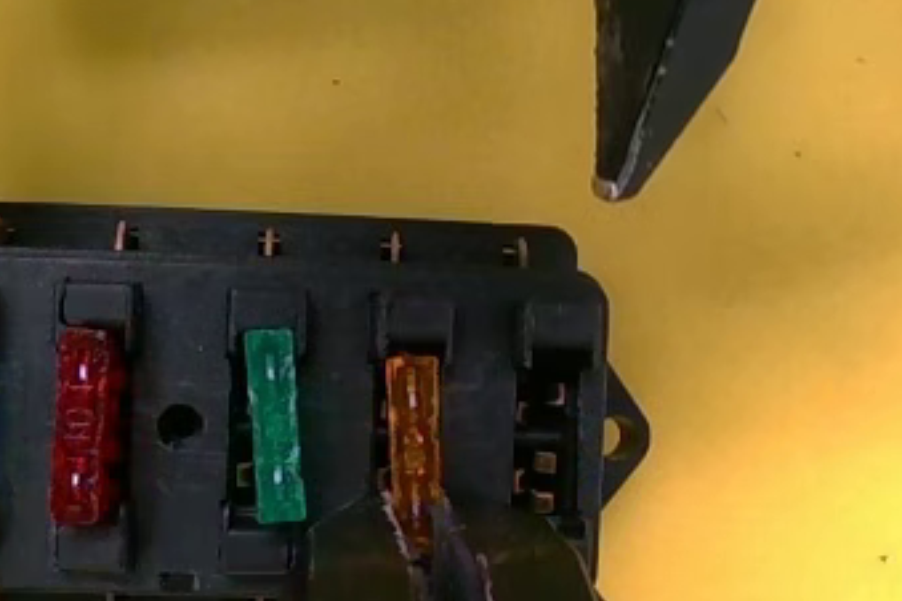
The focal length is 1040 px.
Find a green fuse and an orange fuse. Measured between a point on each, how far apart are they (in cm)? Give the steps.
Green fuse: pixel (272, 368), depth ≈ 11.4 cm
Orange fuse: pixel (413, 376), depth ≈ 11.4 cm
Gap across the image ≈ 1.5 cm
Depth gap = 11.4 − 11.4 = 0.0 cm
Straight-line distance = √(gap across the image² + depth gap²) = √(1.5² + 0.0²) = 1.5 cm
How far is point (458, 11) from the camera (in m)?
0.14
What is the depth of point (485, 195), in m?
0.14
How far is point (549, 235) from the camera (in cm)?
12.5
